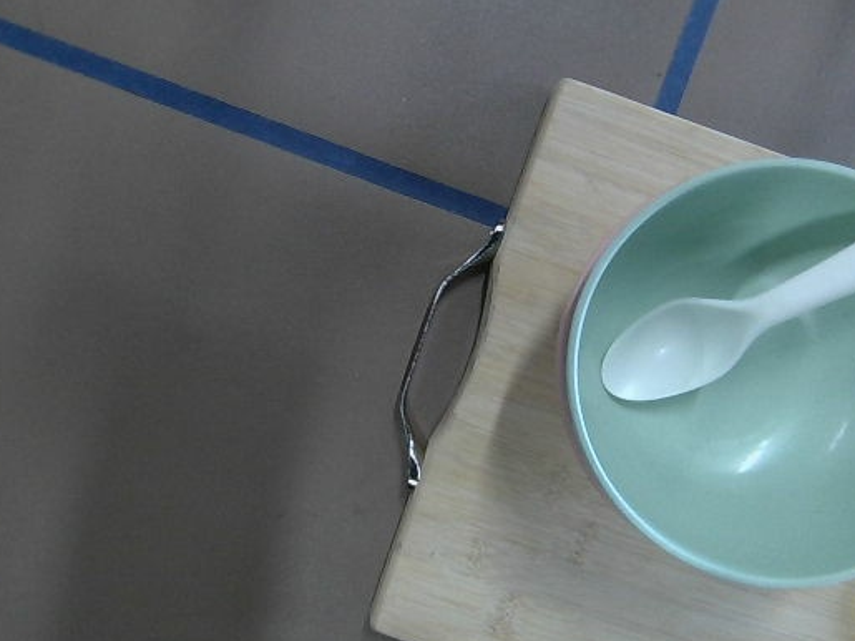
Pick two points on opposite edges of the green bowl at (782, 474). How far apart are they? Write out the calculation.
True size ≈ 13.2 cm
Opposite edges: (747, 163), (747, 582)
Apparent size = 582 - 163 = 419 px
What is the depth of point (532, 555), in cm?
31.6
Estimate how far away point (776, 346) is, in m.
0.294
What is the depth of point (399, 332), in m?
0.320
